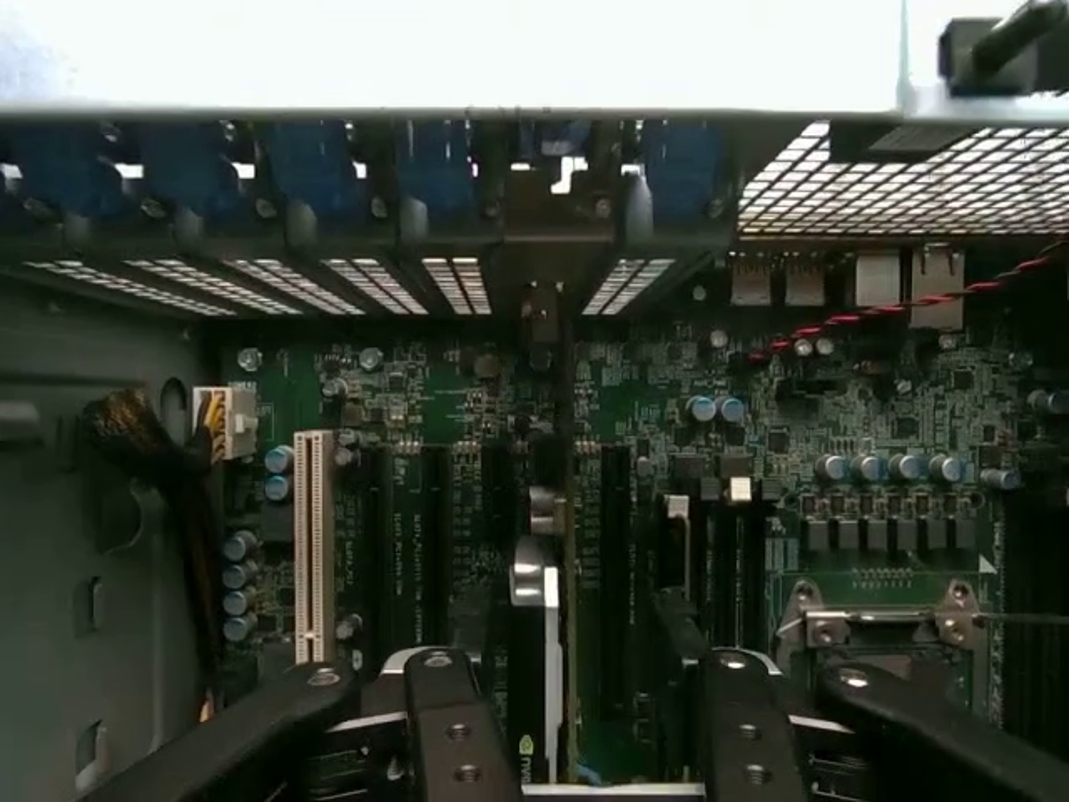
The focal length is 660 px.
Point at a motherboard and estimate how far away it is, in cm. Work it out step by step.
Location: (810, 485)
Edge pixels: (227, 540), (1002, 534)
Apparent span = √((1002 − 227)² + (540 − 534)²) = 775 px
True span ≈ 27.0 cm
Distance from the camera = focal length × true span / apparent span = 660 × 27.0 / 775 = 23.0 cm
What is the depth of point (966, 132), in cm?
8.6
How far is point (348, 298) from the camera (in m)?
0.182
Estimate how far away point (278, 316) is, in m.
0.217
